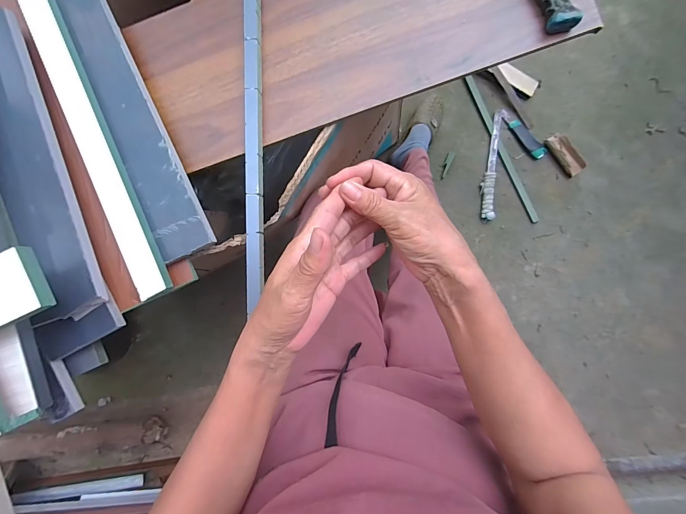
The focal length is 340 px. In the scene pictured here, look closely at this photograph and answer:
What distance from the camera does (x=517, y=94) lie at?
37.91 inches

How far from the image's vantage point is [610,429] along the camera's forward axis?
3.070 feet

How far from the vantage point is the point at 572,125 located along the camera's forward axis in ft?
3.19

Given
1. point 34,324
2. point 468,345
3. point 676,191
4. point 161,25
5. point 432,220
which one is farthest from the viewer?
point 676,191

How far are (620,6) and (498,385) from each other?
51.24 inches

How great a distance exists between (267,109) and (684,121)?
3.975ft

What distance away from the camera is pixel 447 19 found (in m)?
0.41

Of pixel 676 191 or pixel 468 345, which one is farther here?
pixel 676 191

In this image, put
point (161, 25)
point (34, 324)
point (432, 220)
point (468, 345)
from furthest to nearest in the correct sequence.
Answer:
point (161, 25) → point (34, 324) → point (468, 345) → point (432, 220)

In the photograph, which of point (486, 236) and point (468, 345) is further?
point (486, 236)

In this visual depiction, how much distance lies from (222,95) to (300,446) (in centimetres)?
43.0

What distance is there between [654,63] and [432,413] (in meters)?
1.30

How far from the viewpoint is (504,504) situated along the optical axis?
30.8 centimetres

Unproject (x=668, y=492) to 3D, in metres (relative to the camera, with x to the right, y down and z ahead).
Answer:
(0.870, 0.631, 0.902)

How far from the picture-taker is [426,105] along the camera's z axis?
920 millimetres

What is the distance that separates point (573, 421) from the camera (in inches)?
11.17

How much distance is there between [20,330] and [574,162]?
1184 mm

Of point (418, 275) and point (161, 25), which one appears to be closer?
point (418, 275)

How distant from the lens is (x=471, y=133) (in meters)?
0.98

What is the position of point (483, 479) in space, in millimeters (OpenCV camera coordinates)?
(132, 209, 317)

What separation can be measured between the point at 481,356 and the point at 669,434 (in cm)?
110.2

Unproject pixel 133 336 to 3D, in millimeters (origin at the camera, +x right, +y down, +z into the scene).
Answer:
(-617, 235, 992)

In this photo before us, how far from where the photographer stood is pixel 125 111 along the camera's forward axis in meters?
0.41
